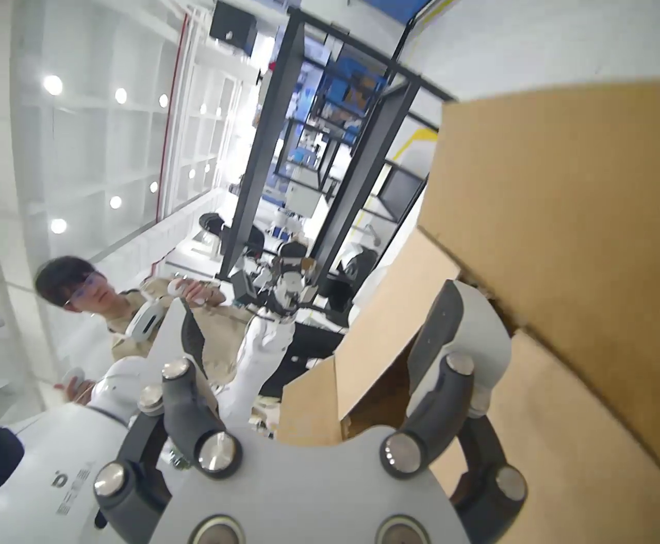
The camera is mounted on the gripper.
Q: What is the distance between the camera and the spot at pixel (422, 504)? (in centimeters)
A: 6 centimetres
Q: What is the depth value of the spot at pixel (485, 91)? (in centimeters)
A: 143 centimetres
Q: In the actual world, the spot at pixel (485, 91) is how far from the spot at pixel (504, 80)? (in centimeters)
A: 14 centimetres
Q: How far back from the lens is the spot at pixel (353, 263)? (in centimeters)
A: 183 centimetres
